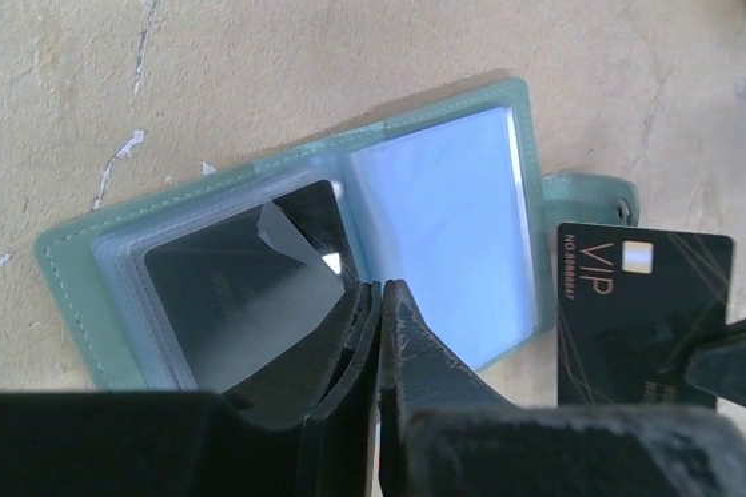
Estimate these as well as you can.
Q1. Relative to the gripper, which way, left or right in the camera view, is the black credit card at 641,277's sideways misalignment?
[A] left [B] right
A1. [B]

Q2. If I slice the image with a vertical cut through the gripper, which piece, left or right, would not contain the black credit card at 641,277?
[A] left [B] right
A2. [A]

